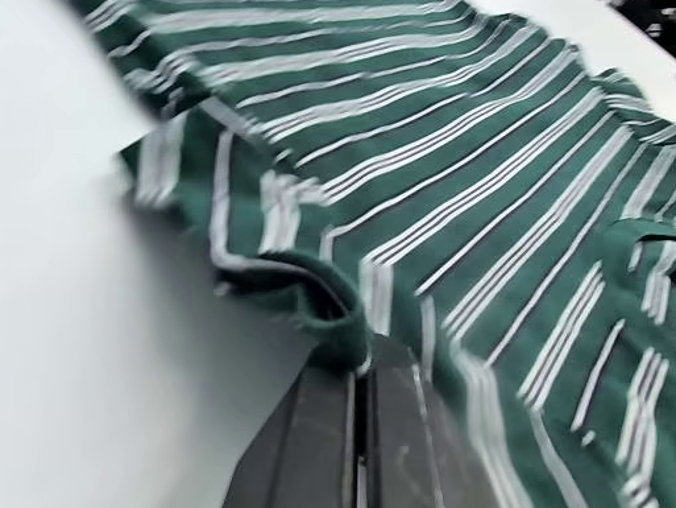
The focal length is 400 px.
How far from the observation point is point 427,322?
0.412 ft

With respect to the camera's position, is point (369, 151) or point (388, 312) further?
point (369, 151)

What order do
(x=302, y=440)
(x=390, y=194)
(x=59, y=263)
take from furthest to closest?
1. (x=390, y=194)
2. (x=59, y=263)
3. (x=302, y=440)

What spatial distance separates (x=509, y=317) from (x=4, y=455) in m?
0.17

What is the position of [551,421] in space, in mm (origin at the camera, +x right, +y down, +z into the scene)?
(78, 61, 136)

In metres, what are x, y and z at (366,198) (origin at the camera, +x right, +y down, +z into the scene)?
(0.013, -0.023, 0.176)

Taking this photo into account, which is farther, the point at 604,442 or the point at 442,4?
the point at 442,4

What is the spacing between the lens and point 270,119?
0.19m

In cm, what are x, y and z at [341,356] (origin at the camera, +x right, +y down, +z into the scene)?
(0.1, 1.9, 7.2)

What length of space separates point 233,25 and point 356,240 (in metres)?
0.15

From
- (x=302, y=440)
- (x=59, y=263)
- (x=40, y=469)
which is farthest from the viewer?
(x=59, y=263)

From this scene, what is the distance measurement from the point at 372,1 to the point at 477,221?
213mm

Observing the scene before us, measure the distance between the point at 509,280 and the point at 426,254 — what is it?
0.04 m

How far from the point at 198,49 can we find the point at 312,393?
190 millimetres

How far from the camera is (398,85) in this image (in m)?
0.25

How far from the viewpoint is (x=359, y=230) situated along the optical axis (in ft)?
0.52

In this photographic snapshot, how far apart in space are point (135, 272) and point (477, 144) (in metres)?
0.20

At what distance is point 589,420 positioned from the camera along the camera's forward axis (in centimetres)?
14.1

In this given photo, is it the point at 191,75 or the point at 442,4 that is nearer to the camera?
the point at 191,75

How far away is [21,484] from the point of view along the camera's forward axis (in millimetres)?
87

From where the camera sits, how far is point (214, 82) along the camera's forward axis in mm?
189

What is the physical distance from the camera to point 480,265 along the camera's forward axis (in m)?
0.18

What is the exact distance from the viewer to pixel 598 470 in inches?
4.98
